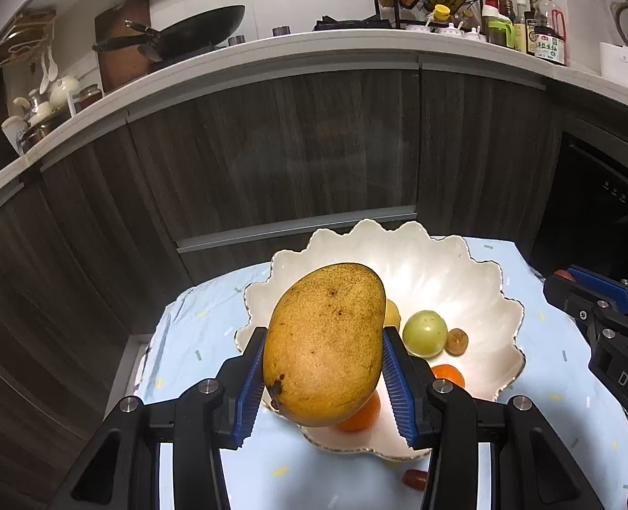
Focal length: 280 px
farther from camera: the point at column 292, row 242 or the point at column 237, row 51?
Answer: point at column 292, row 242
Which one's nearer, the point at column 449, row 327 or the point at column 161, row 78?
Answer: point at column 449, row 327
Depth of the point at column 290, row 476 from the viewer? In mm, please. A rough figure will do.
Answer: 192
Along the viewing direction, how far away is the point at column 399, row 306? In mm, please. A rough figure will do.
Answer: 330
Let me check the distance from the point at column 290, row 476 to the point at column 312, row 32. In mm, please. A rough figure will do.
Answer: 598
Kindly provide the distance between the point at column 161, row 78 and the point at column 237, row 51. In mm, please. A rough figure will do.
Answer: 150
